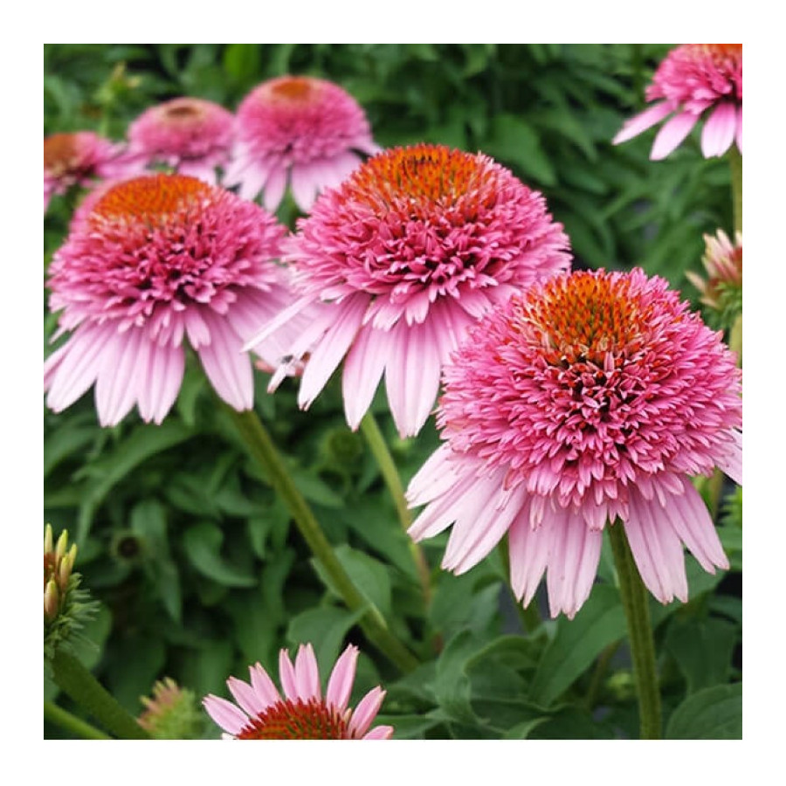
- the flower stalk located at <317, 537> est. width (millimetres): 5
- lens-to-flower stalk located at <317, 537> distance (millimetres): 441
